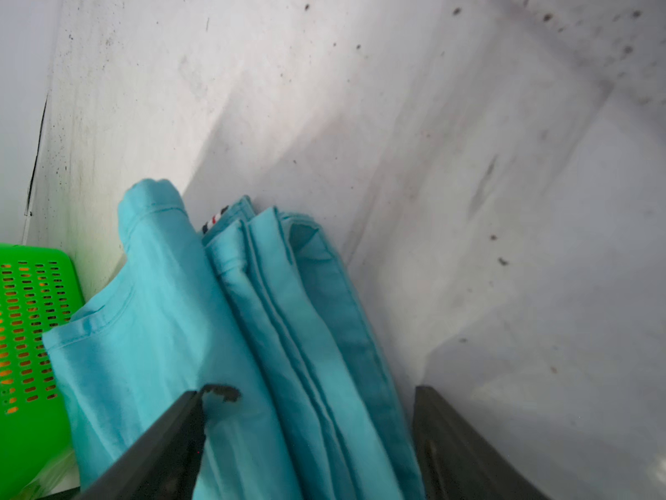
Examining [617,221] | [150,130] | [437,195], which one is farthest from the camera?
[150,130]

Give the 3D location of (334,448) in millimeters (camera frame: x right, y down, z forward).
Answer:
(0, 62, 95)

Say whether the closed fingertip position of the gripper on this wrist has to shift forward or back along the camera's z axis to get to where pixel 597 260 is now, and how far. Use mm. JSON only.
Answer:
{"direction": "back", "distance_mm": 18}

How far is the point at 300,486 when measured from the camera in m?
0.095

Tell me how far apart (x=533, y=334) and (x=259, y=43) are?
0.151 m

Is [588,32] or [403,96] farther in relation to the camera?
[403,96]

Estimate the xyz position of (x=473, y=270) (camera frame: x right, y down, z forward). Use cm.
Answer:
(4.3, 0.6, 9.2)

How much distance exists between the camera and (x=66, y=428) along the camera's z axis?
0.212m

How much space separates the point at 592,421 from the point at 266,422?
91 millimetres

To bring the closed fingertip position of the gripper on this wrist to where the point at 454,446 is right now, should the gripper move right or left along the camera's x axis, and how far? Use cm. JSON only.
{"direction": "right", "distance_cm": 4.0}

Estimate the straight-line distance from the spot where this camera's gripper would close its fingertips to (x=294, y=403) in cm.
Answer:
0.5

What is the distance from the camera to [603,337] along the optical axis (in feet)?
0.255

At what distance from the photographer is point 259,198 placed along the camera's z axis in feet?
0.447

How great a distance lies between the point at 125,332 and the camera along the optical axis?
16.5 centimetres

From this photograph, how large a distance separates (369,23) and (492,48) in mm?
43

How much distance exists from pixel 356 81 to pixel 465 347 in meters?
0.095

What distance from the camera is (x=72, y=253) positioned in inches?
11.72

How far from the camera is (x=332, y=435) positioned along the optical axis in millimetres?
95

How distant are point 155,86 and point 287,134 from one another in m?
0.129

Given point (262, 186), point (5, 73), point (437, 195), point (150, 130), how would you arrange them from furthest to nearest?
point (5, 73) → point (150, 130) → point (262, 186) → point (437, 195)

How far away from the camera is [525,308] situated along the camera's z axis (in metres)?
0.086

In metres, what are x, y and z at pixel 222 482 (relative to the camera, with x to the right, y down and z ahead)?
(-0.035, 0.069, 0.086)

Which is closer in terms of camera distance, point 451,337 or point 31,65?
point 451,337

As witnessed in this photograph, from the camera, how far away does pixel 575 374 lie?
8.2 centimetres

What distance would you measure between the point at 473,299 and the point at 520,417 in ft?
0.110

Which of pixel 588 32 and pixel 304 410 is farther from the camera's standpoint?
pixel 304 410

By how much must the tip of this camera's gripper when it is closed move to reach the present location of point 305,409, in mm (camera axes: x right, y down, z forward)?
(-1, 1, 0)
